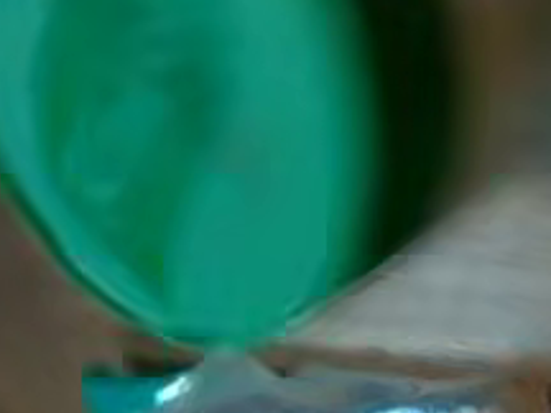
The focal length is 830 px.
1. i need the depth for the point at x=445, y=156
Approximately 9.5 centimeters.
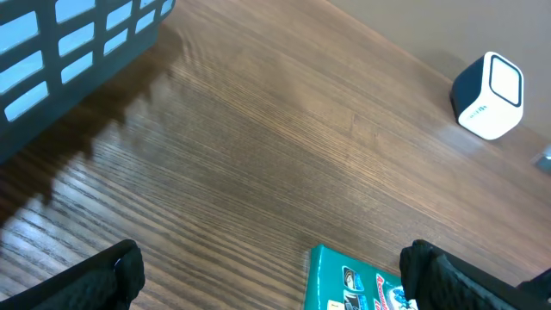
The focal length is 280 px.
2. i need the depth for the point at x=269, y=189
Approximately 24.4 centimeters.
